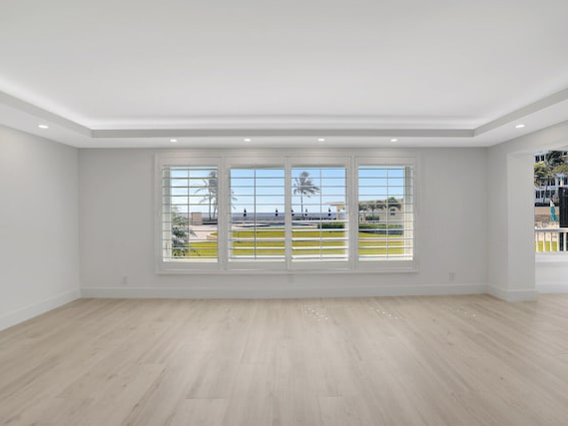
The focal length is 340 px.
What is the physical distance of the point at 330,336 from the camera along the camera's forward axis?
3404mm

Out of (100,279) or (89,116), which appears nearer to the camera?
(89,116)

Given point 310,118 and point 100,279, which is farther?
point 100,279

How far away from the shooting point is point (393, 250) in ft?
16.3

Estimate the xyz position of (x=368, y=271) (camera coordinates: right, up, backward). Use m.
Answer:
(1.23, -0.85, -4.96)

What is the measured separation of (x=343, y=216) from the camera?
16.3ft

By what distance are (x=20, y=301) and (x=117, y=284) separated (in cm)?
119

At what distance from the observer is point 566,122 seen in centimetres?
364

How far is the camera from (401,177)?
4.98 meters

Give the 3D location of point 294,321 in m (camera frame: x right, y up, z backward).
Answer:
(0.13, -1.23, -3.88)

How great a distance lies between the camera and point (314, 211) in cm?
494

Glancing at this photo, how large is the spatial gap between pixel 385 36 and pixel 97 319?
4111mm

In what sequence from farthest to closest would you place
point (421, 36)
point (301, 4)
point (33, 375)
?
1. point (33, 375)
2. point (421, 36)
3. point (301, 4)

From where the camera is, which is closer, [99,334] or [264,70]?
[264,70]

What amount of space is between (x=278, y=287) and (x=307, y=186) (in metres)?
1.53

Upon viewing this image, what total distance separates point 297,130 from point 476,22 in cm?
244

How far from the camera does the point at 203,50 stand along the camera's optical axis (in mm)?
2465

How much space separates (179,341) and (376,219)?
3.10 m

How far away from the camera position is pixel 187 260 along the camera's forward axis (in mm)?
4953

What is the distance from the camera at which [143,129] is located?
14.5 feet

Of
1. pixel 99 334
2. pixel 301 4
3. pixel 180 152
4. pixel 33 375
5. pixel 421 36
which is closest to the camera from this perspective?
pixel 301 4

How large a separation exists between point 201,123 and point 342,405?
3475mm

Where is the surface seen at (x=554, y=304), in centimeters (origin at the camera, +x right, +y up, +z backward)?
(357, -121, -448)
